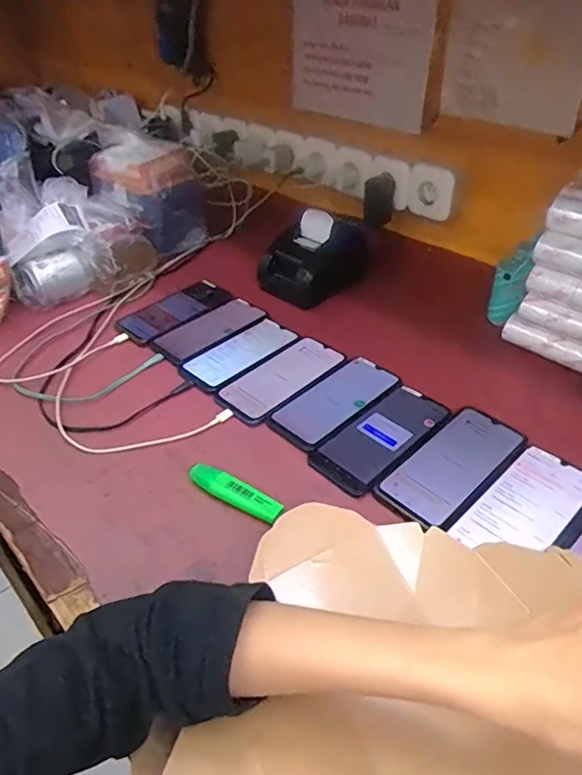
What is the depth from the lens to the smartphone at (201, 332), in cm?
76.6
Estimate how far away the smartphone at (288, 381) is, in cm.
66.8
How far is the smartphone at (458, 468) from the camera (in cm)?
55.1
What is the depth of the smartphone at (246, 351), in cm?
71.9
